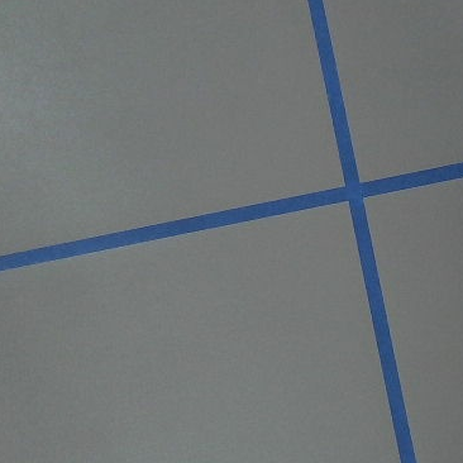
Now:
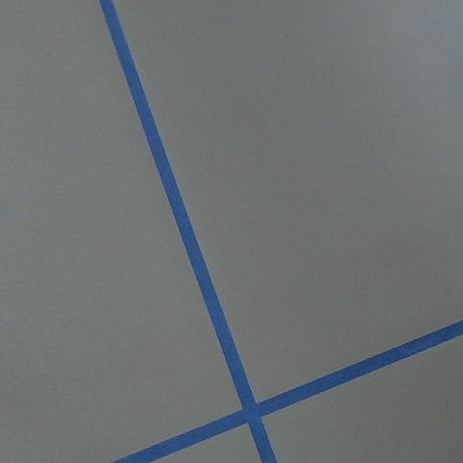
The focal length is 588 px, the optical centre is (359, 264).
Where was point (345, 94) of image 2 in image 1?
out of view
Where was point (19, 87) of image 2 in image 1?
out of view
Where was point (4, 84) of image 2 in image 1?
out of view
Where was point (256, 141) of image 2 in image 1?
out of view
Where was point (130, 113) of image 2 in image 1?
out of view
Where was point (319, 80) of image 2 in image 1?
out of view
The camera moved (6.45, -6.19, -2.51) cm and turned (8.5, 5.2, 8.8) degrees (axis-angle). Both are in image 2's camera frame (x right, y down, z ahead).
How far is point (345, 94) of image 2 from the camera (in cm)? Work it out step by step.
Same point in image 1: out of view, so can't triangulate
Depth ≈ 47.3 cm
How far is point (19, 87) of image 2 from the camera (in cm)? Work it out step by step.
Same point in image 1: out of view, so can't triangulate
Depth ≈ 46.6 cm
